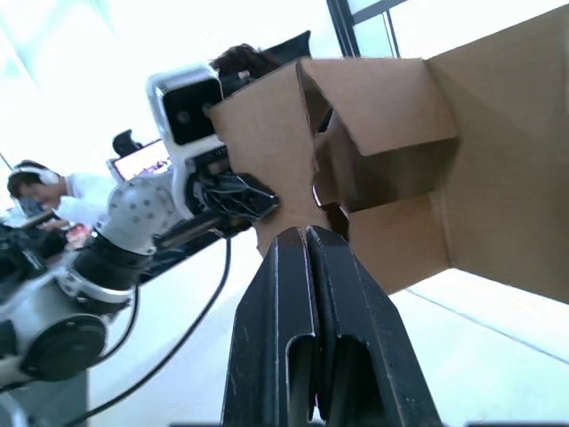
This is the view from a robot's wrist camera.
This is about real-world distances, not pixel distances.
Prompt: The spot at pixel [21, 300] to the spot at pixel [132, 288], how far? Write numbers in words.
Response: Three inches.

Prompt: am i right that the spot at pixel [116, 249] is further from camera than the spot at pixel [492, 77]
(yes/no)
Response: Yes.

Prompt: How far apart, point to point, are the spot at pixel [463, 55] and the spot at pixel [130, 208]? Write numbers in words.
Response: Nine inches.

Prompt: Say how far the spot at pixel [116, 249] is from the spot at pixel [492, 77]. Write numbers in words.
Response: Eleven inches.

